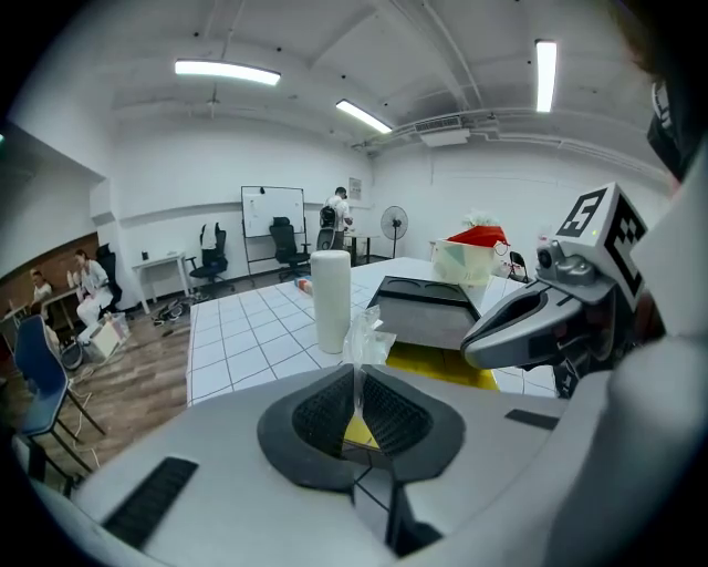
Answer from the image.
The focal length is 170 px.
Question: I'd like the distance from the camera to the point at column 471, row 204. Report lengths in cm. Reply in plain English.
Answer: The point at column 471, row 204 is at a depth of 281 cm.

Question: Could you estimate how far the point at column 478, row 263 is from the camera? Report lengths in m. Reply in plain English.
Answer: Seen from the camera, the point at column 478, row 263 lies at a depth of 0.38 m.

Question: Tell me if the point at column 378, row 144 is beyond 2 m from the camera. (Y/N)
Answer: Y

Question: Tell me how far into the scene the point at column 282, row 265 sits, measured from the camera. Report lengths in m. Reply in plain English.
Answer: The camera sees the point at column 282, row 265 at a depth of 3.25 m.

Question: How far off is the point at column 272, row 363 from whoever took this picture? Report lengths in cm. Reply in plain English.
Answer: The distance between the lens and the point at column 272, row 363 is 25 cm.

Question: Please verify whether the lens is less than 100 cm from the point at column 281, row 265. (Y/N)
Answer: N

